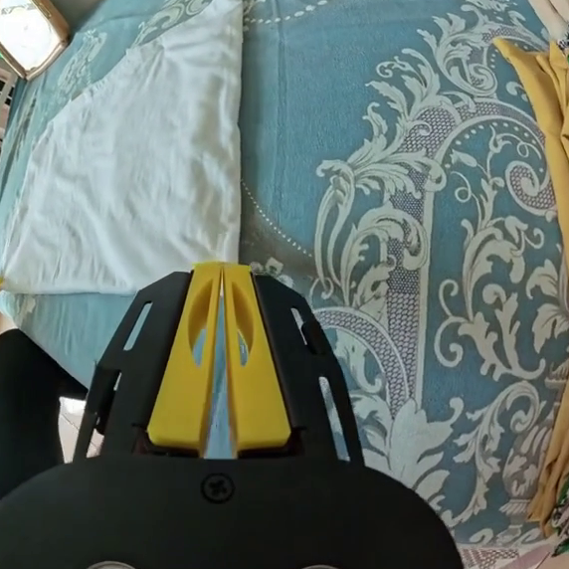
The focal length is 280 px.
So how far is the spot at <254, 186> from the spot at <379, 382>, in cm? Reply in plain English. My estimate is 22.3 cm.
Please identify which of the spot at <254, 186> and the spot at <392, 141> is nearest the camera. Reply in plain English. Should be the spot at <392, 141>.
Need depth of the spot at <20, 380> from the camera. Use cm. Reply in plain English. That's 42.1 cm.
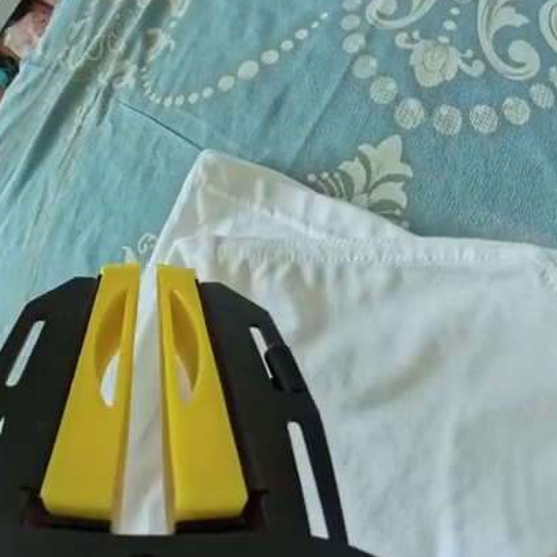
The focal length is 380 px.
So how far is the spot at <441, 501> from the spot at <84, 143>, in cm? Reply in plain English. My estimate is 54.8 cm.
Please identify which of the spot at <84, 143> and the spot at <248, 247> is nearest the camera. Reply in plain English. Should be the spot at <248, 247>.
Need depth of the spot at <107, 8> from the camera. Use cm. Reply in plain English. That's 52.5 cm.
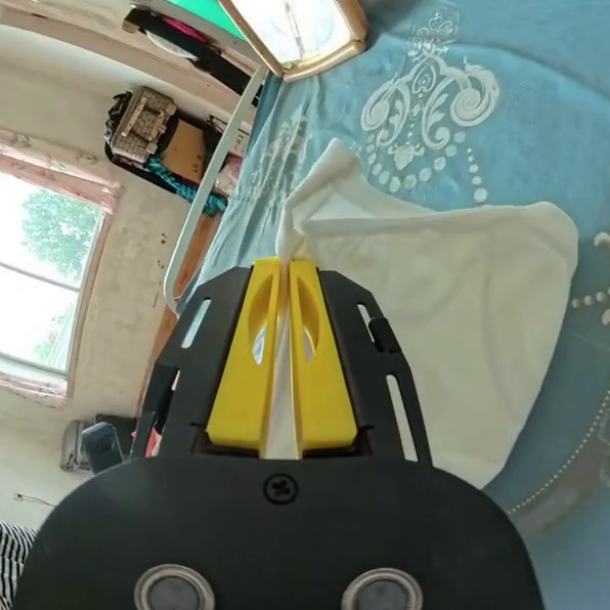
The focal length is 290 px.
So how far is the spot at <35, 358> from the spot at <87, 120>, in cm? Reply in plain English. My estimate is 361.4 cm.
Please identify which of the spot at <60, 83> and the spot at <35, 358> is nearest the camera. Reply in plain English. Should be the spot at <60, 83>.
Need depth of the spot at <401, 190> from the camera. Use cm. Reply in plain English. That's 43.2 cm.
